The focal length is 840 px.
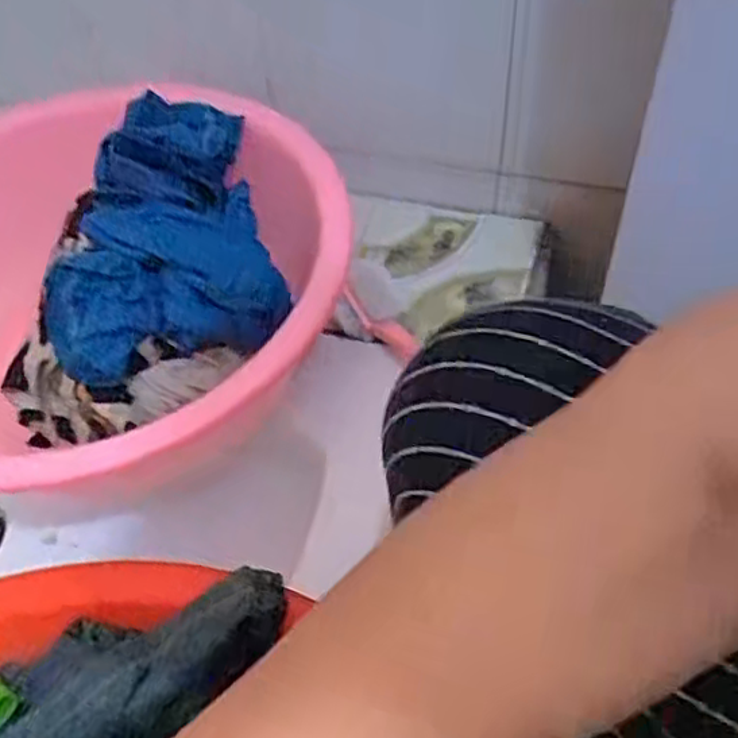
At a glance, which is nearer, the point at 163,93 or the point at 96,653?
the point at 96,653

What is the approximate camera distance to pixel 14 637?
15.96 inches

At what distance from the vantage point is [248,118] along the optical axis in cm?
63.4

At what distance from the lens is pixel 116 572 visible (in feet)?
1.38

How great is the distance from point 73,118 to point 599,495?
0.67m

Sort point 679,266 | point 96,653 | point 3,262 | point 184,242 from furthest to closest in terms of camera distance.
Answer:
point 3,262 → point 184,242 → point 679,266 → point 96,653

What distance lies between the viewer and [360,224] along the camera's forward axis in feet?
2.73

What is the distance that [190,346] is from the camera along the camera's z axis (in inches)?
23.61

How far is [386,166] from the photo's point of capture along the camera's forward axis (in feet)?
2.43

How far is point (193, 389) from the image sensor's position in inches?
23.73

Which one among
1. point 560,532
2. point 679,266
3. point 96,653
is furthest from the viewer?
point 679,266

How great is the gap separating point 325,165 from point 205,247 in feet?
0.37

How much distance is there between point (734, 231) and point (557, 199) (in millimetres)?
292

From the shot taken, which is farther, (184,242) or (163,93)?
(163,93)

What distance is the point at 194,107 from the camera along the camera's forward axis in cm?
63.3

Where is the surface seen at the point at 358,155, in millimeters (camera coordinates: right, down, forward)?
(-10, -188, 740)

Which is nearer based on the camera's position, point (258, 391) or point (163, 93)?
point (258, 391)

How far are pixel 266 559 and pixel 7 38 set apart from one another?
553 mm

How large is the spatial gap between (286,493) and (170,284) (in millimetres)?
211

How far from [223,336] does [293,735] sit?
15.64 inches

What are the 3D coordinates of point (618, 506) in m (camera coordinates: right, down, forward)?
(0.065, 0.036, 0.216)

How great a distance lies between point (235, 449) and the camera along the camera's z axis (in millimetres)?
676

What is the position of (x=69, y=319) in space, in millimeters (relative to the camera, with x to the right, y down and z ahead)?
(-204, -34, 569)
